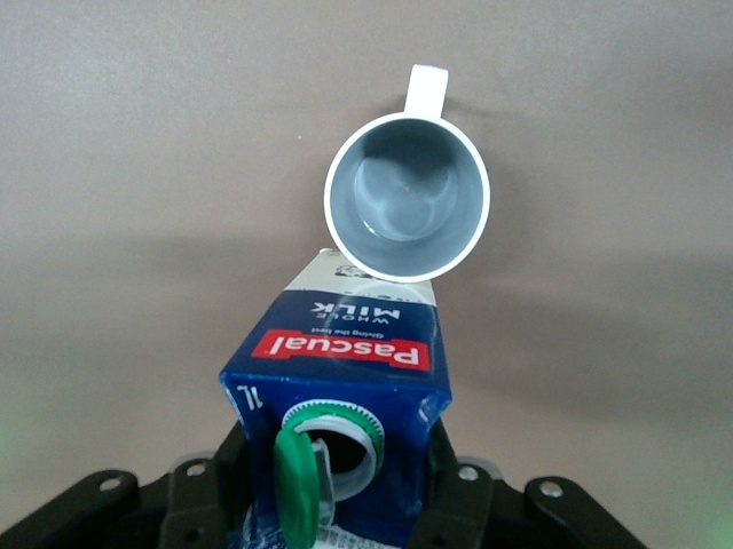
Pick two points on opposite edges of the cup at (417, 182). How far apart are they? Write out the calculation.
True size ≈ 7.7 cm
Opposite edges: (358, 129), (478, 237)
Size in pixels = sqrt((478 - 358)^2 + (237 - 129)^2) = 161 px
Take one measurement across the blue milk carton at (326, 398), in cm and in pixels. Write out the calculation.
True size ≈ 6.2 cm
Opposite edges: (232, 400), (451, 396)
Size in pixels = sqrt((451 - 232)^2 + (400 - 396)^2) = 219 px
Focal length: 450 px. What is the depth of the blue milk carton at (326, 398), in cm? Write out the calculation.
Depth = focal length * true size / size in pixels = 450 * 6.2 / 219 = 12.7 cm
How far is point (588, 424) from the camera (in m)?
0.35
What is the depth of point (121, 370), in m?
0.37
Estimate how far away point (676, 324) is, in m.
0.32
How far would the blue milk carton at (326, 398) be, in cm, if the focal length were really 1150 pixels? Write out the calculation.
Depth = focal length * true size / size in pixels = 1150 * 6.2 / 219 = 32.6 cm
